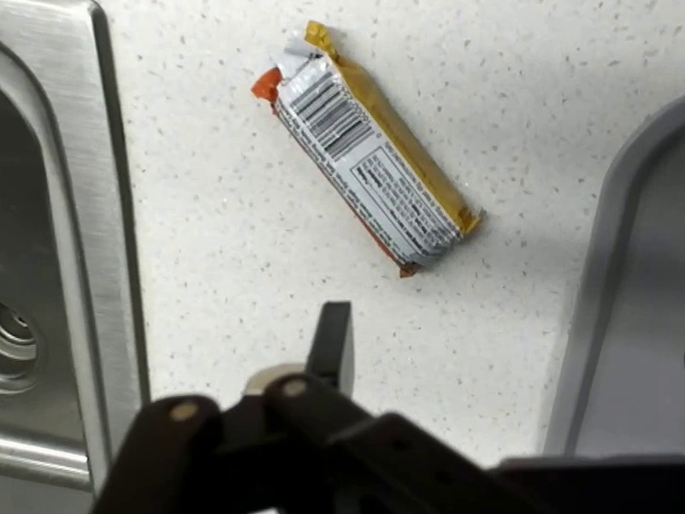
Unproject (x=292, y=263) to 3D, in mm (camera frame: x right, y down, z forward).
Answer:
(-26, 4, 338)

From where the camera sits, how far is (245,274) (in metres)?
0.347

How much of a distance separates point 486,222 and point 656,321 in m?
0.101

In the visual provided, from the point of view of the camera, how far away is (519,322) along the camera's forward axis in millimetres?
324

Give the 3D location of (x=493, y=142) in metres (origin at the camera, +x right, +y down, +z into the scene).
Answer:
(0.070, -0.053, 0.285)

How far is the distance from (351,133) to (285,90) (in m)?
0.034

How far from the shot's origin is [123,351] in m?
0.386

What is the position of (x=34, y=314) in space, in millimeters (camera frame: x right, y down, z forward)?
(-266, 50, 573)

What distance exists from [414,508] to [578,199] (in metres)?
0.240

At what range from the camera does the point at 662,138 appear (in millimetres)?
251

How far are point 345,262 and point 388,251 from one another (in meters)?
0.040

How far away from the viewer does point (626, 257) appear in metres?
0.291

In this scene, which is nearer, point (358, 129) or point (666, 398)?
point (358, 129)

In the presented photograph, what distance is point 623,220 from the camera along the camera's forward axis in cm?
27.2

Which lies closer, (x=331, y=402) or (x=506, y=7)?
(x=331, y=402)

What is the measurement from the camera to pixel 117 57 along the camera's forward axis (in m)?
0.308

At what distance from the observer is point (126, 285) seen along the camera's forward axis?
14.37 inches

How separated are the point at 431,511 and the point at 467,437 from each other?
12.01 inches

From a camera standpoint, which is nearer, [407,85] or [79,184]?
[407,85]

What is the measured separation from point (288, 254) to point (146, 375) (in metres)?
0.130

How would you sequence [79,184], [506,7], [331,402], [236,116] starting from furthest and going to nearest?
[79,184], [236,116], [506,7], [331,402]

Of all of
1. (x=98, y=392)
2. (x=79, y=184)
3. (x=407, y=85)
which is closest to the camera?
(x=407, y=85)

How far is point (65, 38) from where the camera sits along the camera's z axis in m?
0.306
